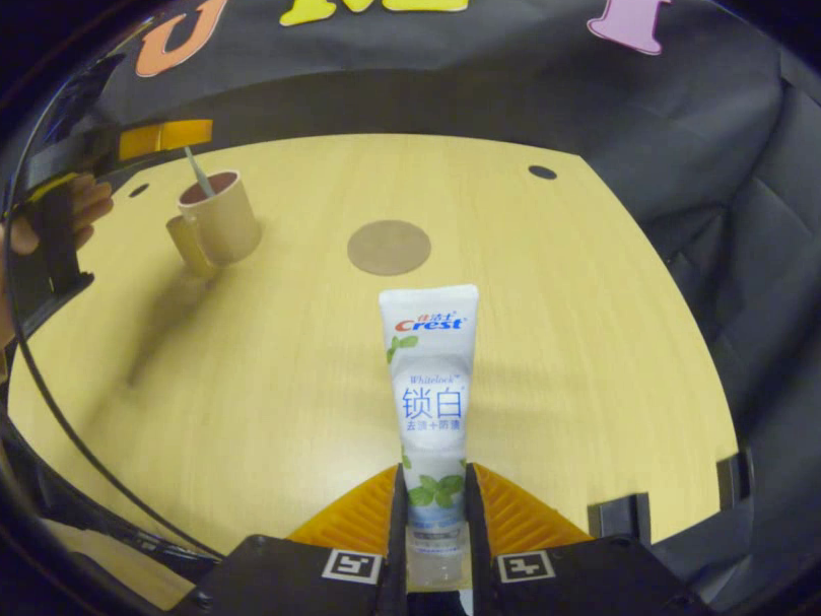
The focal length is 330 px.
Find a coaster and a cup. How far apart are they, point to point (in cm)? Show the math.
Coaster: pixel (388, 250), depth ≈ 30.6 cm
Cup: pixel (221, 219), depth ≈ 24.5 cm
Gap across the image ≈ 16.3 cm
Depth gap = 30.6 - 24.5 = 6.1 cm
Straight-line distance = sqrt(gap across the image^2 + depth gap^2) = sqrt(16.3^2 + 6.1^2) = 17.4 cm
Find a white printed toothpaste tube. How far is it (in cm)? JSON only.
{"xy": [428, 316], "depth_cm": 12.4}
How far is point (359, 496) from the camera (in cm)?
10.5
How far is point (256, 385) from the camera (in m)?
0.216
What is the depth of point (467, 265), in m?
0.303
